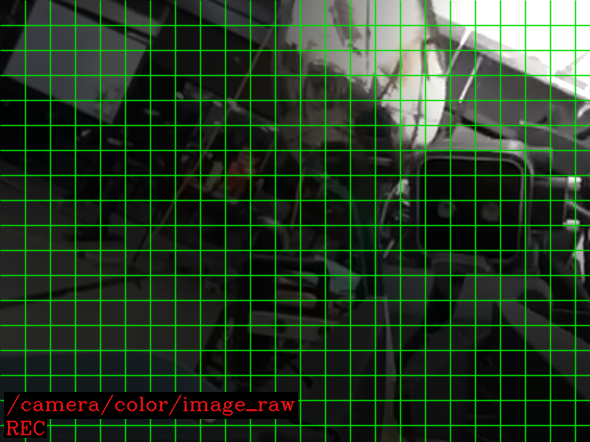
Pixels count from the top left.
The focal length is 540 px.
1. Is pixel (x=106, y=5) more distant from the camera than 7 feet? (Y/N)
Y
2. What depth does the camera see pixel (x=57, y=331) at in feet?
9.1 feet
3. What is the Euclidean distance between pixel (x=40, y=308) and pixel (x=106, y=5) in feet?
10.4 feet
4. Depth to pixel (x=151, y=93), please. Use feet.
16.1 feet
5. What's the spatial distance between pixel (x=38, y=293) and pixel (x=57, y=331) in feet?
1.5 feet
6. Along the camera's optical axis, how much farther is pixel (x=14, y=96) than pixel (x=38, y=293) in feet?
7.0 feet
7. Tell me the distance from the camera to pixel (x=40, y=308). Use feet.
9.6 feet
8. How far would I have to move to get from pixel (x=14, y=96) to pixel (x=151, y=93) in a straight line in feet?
4.2 feet
